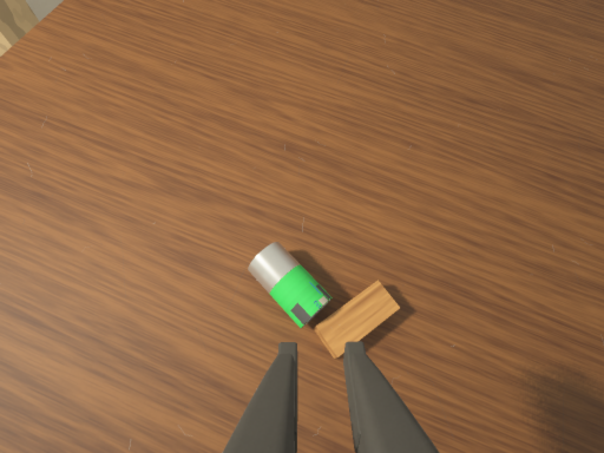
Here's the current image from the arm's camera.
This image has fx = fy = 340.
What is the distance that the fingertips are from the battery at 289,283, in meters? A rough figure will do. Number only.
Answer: 0.14
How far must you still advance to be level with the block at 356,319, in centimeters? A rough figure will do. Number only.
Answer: 11
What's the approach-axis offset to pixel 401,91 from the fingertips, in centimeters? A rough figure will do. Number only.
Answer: 33
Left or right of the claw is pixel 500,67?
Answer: right
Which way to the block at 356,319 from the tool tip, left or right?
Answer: right
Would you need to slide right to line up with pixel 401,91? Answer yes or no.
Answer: Yes.
